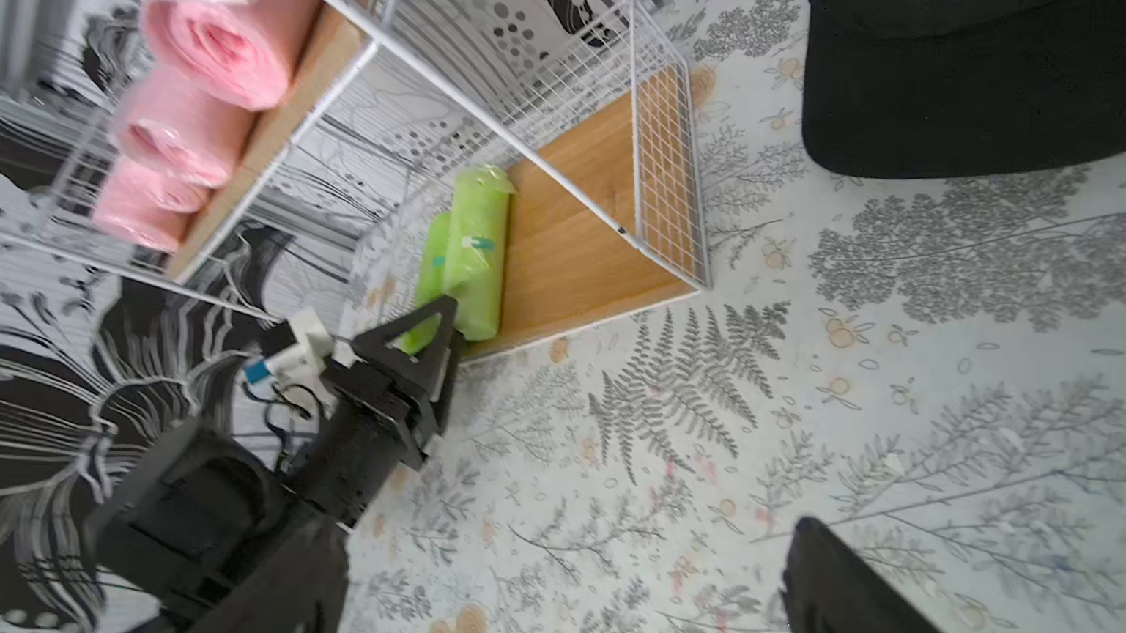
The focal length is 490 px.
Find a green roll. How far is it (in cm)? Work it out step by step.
Location: (480, 184)
Opposite edges: (467, 338), (486, 165)
Span in the image = √((486 - 467)² + (338 - 165)²) = 174 px
Real span ≈ 16.3 cm
Depth = focal length · real span / span in the image = 490 · 16.3 / 174 = 45.9 cm
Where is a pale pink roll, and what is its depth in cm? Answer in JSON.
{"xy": [178, 130], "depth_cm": 22.1}
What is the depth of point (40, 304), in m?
0.548
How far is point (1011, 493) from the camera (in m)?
0.205
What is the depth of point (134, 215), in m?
0.297
